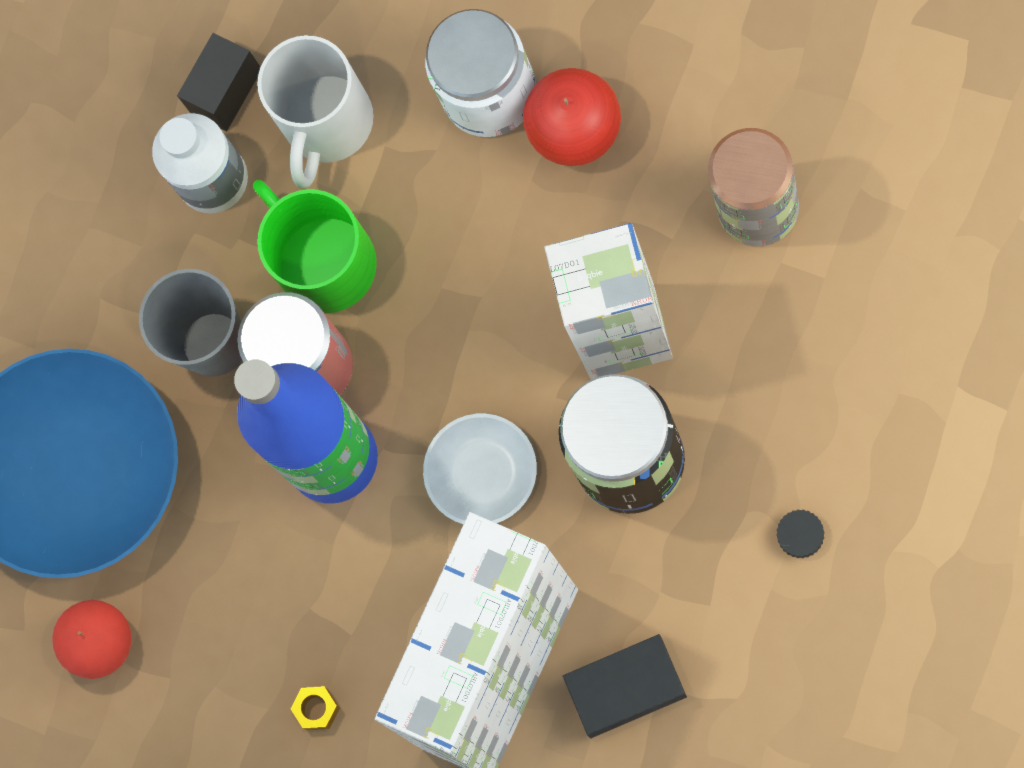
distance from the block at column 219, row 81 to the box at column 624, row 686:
60 cm.
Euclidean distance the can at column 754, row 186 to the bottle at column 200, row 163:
45 cm.
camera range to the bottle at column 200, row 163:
254 cm.
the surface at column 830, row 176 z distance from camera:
257 cm.
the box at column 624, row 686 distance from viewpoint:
248 cm.
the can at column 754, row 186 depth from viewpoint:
245 cm.
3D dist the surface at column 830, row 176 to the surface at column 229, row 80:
50 cm.
